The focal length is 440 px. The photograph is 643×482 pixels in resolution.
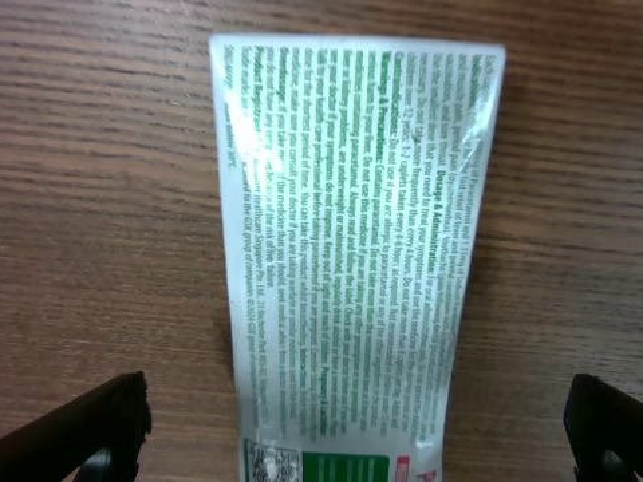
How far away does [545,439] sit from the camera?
12.6 centimetres

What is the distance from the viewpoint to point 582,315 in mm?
112

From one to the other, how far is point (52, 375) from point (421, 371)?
0.381ft

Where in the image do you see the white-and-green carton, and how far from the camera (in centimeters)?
(352, 241), 8.4 centimeters

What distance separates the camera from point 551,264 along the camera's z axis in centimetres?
10.8

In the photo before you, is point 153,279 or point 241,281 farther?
point 153,279

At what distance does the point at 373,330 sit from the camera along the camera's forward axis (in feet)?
0.287

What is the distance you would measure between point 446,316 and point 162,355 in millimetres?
88

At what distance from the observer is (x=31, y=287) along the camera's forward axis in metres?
0.131

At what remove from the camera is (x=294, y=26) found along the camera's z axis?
99 mm

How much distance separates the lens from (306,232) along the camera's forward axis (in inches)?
3.31

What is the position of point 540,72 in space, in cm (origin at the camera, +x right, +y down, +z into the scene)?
(5.0, -3.8, 9.4)

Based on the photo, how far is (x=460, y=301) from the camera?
0.086 m

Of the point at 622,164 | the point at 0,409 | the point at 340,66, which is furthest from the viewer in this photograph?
the point at 0,409

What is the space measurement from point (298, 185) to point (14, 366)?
11.8 centimetres

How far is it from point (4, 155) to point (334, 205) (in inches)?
3.65

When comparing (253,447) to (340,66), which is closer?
(340,66)

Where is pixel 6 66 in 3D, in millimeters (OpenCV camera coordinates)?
(-76, -42, 111)
